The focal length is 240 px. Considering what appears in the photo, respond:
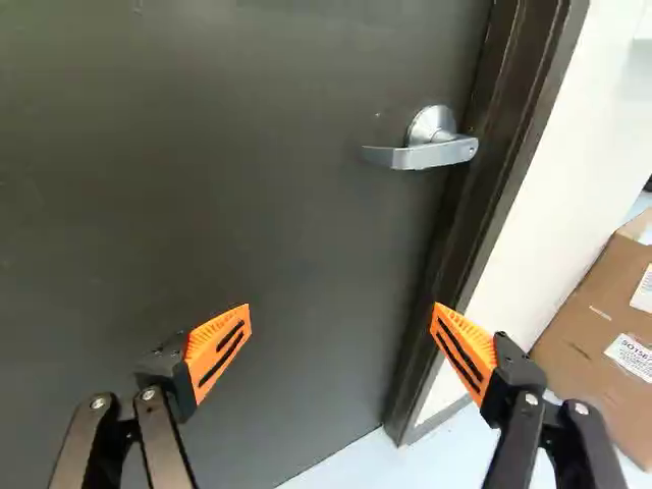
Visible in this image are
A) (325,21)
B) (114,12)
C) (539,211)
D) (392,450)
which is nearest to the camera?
(114,12)

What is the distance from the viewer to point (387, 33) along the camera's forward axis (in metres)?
0.26

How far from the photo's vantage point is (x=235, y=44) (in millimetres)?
207

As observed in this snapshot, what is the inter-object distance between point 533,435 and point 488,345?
0.05 meters

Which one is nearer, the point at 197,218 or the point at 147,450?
the point at 147,450

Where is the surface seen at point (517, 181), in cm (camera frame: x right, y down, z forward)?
(25.9, -10.3, 34.3)

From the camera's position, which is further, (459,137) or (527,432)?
(459,137)

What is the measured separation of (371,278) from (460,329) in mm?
300

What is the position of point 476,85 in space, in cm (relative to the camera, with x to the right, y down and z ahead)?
(19.3, -23.1, 32.8)

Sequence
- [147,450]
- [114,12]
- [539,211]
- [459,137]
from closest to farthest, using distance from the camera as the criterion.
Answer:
[147,450] < [114,12] < [459,137] < [539,211]

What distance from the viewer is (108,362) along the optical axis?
0.995 ft

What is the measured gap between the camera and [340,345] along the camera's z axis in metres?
0.51

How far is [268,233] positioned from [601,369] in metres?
1.21

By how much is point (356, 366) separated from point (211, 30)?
61.4 cm

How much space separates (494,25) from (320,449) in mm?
1003

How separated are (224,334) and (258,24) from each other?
254 mm

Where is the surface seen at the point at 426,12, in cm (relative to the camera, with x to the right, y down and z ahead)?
(10.0, -26.6, 26.2)

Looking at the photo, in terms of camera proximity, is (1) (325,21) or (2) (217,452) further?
(2) (217,452)

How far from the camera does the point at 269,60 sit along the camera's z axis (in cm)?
22.3

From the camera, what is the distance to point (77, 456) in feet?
0.26

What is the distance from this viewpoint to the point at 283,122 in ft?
0.83

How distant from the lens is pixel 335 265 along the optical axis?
0.39 metres

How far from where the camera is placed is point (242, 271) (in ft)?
1.06
